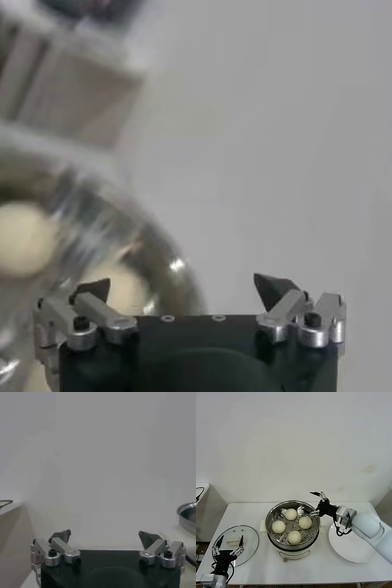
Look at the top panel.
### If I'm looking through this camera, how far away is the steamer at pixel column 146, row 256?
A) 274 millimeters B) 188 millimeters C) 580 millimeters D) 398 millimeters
D

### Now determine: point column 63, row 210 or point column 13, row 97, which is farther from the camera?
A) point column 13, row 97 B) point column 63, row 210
A

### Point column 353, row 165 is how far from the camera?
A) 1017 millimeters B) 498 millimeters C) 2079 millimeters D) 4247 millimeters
B

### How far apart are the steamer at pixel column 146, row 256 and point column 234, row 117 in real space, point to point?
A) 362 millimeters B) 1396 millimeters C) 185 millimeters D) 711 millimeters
A

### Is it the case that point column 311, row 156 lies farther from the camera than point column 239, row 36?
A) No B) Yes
A

